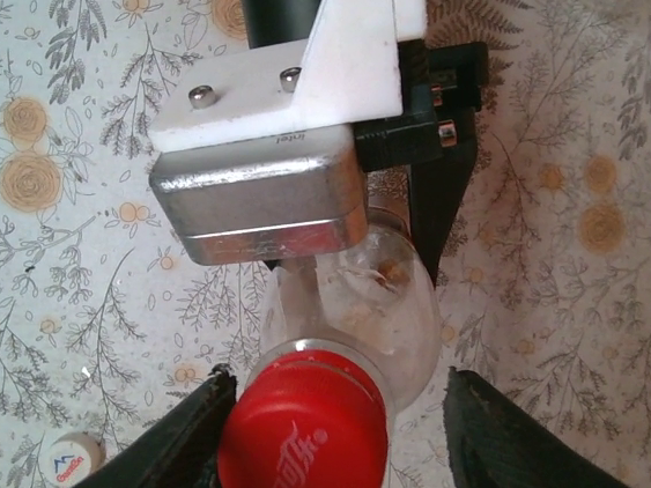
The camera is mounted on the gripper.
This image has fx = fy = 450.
Before approaching the white cap near (72, 460), the arm must first move 174mm left and 188mm down.
Measured at the fingertips, my distance to the red cap near (303, 435) is 23mm.
Looking down the gripper's axis, the fingertips are behind the white cap near (72, 460) by 125mm.
